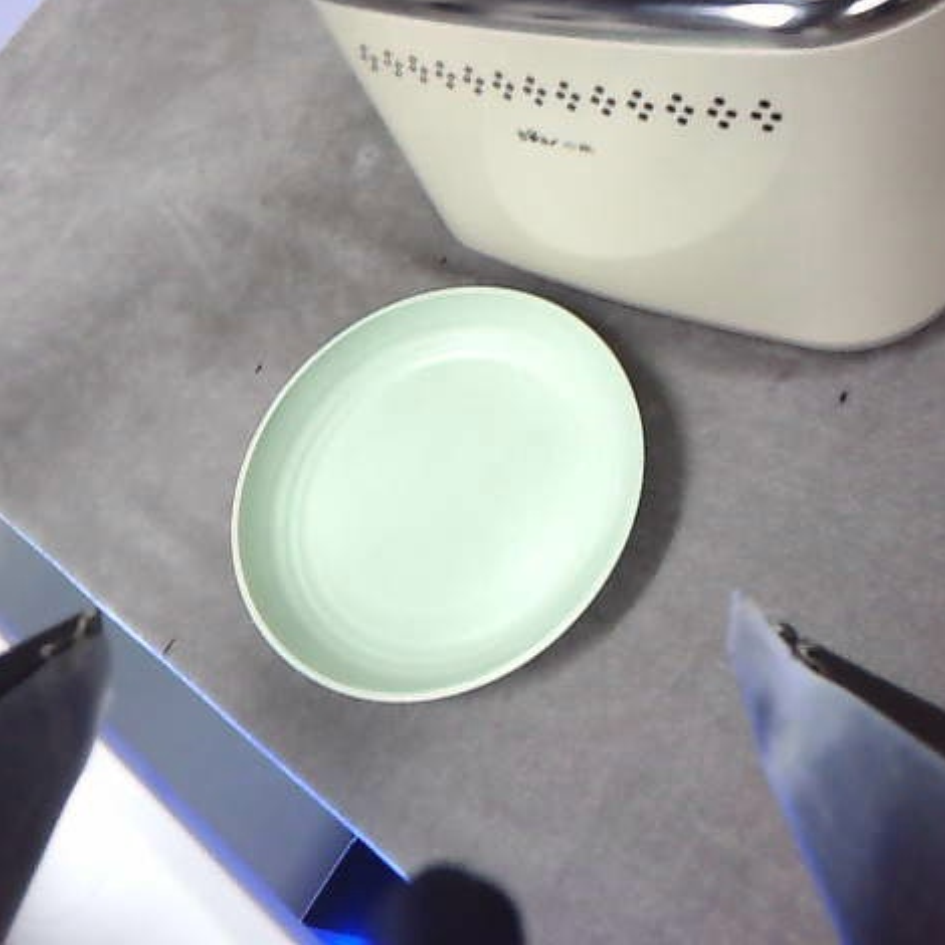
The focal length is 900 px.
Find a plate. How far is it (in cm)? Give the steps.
Position in the image: (445, 493)
Edges: (293, 668), (581, 322)
Size in pixels = sqrt((581 - 293)**2 + (668 - 322)**2) = 450 px
Actual size ~ 19.9 cm
Depth = focal length * actual size / size in pixels = 900 * 19.9 / 450 = 39.8 cm
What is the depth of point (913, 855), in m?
0.094
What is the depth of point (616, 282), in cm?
39.8
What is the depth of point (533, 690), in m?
0.369
